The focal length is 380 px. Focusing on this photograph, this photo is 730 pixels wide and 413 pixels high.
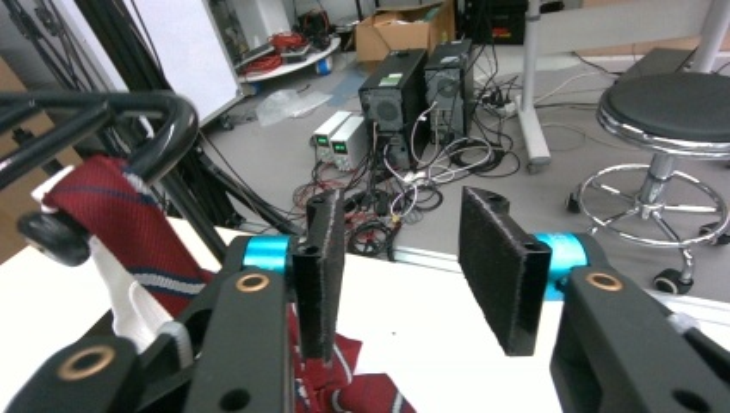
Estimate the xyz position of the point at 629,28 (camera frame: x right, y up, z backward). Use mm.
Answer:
(965, 648, -1354)

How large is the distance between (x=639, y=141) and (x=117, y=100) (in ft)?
2.930

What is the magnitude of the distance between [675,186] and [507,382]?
1.349 metres

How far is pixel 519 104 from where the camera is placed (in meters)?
1.678

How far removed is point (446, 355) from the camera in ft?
0.753

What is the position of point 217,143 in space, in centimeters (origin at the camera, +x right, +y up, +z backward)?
(-82.5, 35.0, -210.0)

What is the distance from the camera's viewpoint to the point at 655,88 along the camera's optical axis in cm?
83.5

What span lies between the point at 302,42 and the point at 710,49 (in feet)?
7.182

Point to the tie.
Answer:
(116, 221)

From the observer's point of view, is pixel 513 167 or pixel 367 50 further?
pixel 367 50

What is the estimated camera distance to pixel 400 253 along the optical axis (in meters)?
1.189

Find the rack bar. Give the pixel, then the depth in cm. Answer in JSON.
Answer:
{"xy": [167, 129], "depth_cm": 10.1}

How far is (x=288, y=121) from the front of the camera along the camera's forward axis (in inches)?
84.88

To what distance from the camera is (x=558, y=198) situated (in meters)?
1.247

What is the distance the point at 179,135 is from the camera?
101 mm

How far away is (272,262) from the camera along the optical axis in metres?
0.077

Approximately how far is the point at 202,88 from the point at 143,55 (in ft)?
3.594

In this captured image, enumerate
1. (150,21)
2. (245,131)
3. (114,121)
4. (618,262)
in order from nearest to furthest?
(114,121)
(618,262)
(150,21)
(245,131)

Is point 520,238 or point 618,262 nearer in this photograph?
point 520,238
